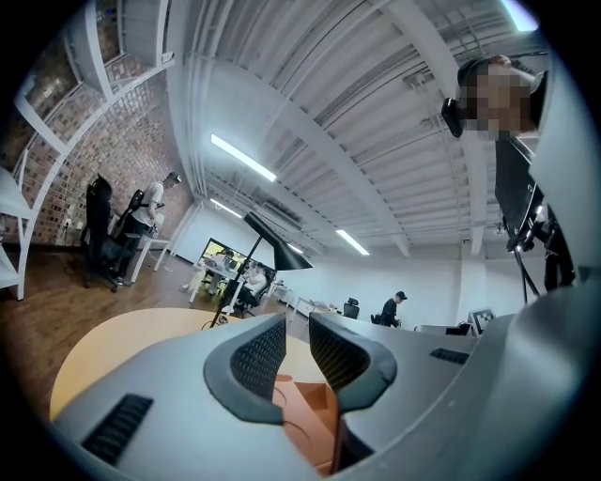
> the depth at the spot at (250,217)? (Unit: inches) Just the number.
24.0
